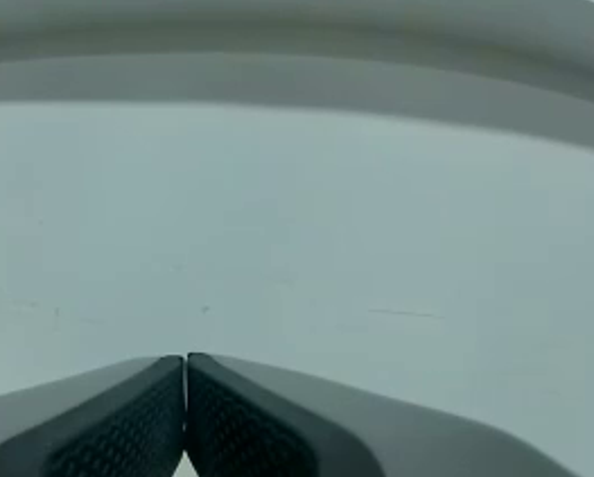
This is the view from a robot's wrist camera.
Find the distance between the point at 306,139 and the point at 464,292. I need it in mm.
307
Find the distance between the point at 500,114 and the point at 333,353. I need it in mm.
450
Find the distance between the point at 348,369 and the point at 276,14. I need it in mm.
525
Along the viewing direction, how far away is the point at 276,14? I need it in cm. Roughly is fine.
47
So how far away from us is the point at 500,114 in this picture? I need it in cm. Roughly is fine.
53
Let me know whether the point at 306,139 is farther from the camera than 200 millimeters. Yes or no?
yes
